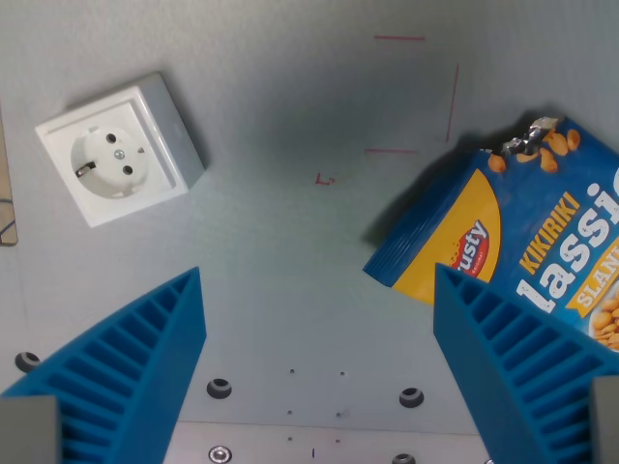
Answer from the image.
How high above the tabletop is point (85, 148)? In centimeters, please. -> 4.0 cm.
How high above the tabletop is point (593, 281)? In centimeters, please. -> 2.7 cm.
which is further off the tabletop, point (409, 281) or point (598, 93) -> Point (409, 281).
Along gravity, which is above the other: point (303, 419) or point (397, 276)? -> Point (397, 276).
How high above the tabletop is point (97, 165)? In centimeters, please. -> 3.5 cm.
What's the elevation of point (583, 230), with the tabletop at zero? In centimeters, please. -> 3.0 cm.
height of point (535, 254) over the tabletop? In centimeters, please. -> 3.1 cm.
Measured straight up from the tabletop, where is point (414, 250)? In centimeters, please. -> 3.6 cm.
